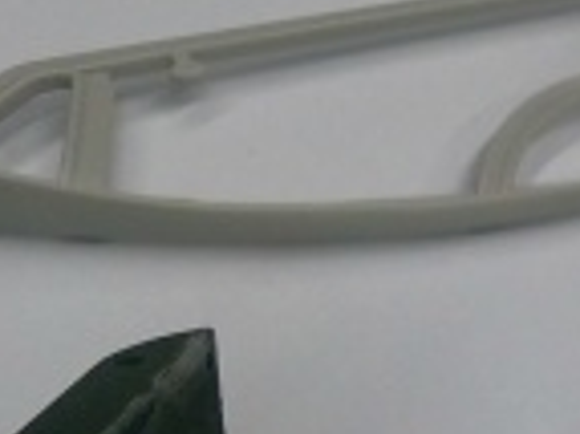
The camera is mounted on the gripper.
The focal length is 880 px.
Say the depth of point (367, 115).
Maybe 27.5 cm.

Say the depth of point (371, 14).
Maybe 30.8 cm.

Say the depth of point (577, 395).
Maybe 19.9 cm.

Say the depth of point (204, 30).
Maybe 30.5 cm.

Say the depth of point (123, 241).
Maybe 23.6 cm.

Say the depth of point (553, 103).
Maybe 28.0 cm.

